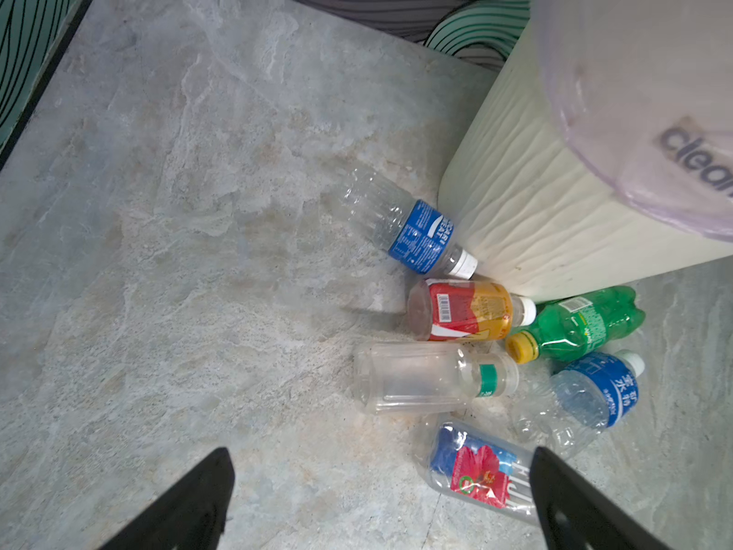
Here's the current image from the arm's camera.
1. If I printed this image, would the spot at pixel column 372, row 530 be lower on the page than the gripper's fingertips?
yes
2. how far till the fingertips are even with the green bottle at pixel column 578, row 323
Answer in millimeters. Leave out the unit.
209
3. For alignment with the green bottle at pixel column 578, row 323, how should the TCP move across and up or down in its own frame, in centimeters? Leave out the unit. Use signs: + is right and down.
(21.1, 9.4)
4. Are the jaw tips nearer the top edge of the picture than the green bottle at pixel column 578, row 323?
no
